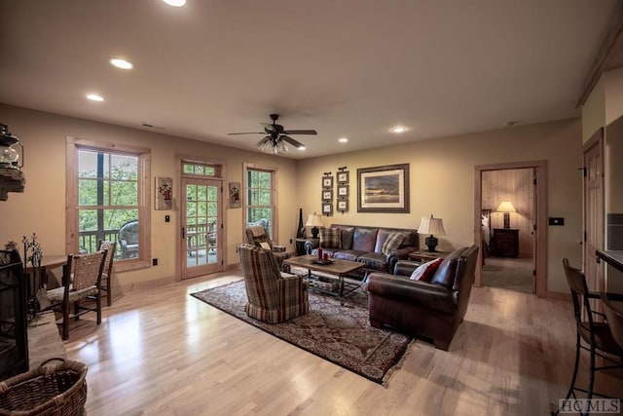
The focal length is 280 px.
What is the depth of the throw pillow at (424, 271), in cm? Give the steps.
Edges: (410, 278), (443, 259)
Real size ~ 39.6 cm
Size in pixels = sqrt((443 - 410)**2 + (278 - 259)**2) = 38 px
Depth = focal length * real size / size in pixels = 280 * 39.6 / 38 = 291.8 cm
